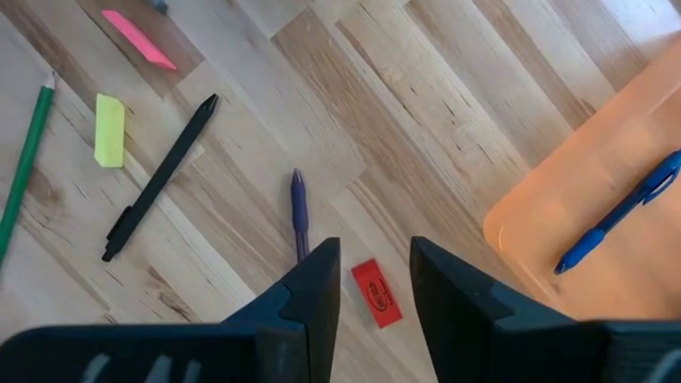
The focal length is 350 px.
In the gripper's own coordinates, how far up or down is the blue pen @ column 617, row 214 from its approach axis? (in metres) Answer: down 0.052
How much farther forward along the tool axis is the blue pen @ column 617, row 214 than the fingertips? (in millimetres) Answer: 144
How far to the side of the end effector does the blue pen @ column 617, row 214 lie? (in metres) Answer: right 0.196
